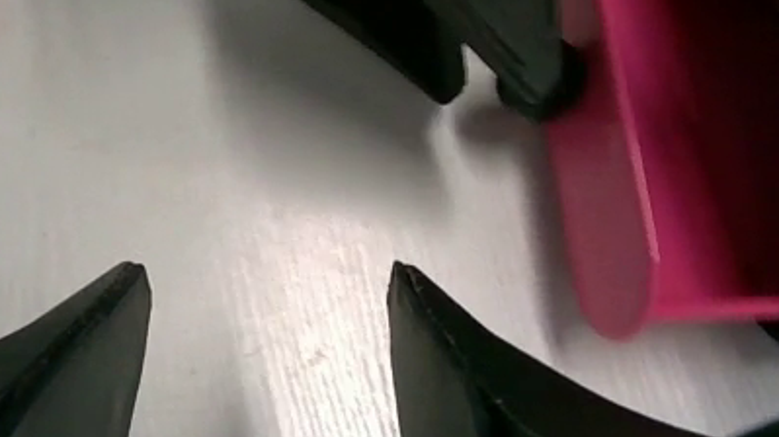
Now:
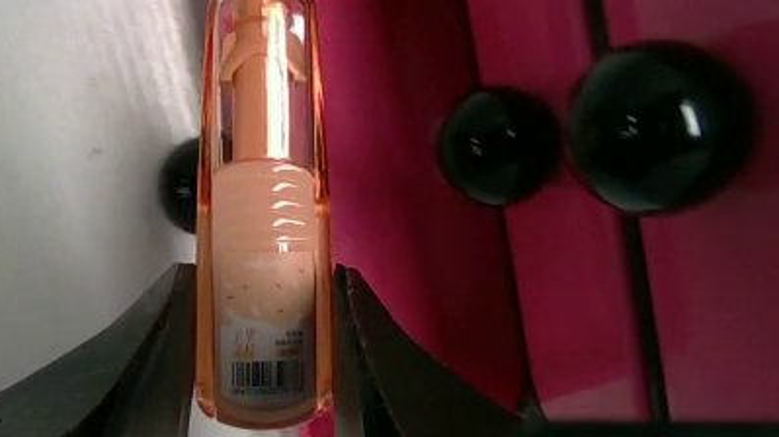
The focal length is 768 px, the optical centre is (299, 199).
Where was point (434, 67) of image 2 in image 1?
[718, 39]
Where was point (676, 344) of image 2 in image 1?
out of view
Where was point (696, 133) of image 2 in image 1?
out of view
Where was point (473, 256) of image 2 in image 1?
[769, 200]
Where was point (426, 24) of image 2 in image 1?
[709, 6]
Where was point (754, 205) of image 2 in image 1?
out of view
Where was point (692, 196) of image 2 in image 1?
out of view
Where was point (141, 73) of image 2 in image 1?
hidden
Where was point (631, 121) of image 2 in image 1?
out of view
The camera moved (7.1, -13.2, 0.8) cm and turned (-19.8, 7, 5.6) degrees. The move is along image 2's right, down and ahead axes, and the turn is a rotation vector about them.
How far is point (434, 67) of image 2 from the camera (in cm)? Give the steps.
Same point in image 1: (718, 39)
Lens distortion: small
Corrected for the turn = (718, 39) rotated by (19.8, -7, -5.6) degrees = (623, -295)
Disparity in y = -295 - 67 = -362 px
Pixels from centre = -295 - 199 = -494 px
Depth = (focal length · move down - pixels from centre · move ahead) / disparity = (768 · (-13.2) - (-494) · 0.8) / (-362) = (-10137.6 - (-395.2)) / (-362) = -9742.4 / (-362) = 26.9 cm
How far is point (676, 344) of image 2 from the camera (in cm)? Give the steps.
Same point in image 1: out of view, so can't triangulate
Estimated depth ≈ 15.5 cm
